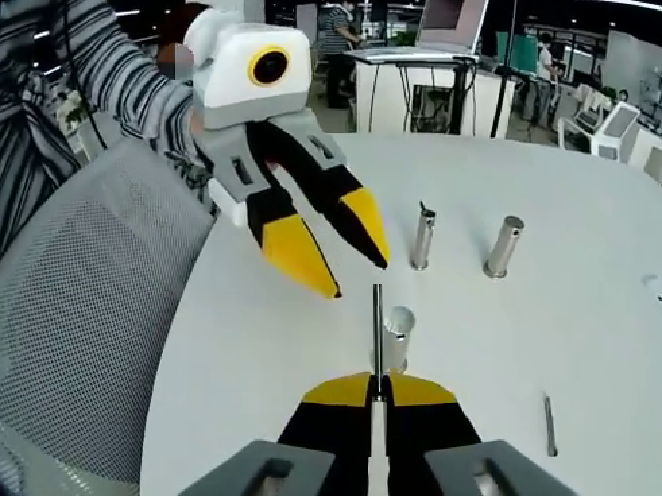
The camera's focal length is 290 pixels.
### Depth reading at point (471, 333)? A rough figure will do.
Around 21 centimetres.

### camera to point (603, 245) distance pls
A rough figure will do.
Close to 26 centimetres.

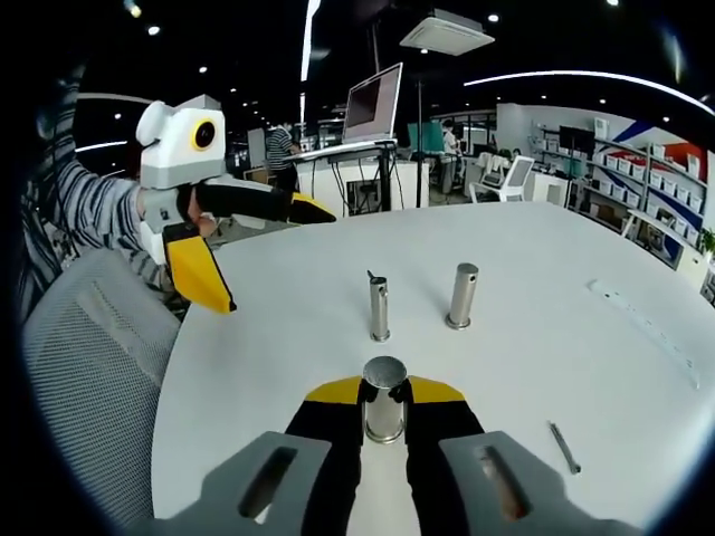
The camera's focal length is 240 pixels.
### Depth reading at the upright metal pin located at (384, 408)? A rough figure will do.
Around 11 centimetres.

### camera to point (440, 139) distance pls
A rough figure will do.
Close to 153 centimetres.

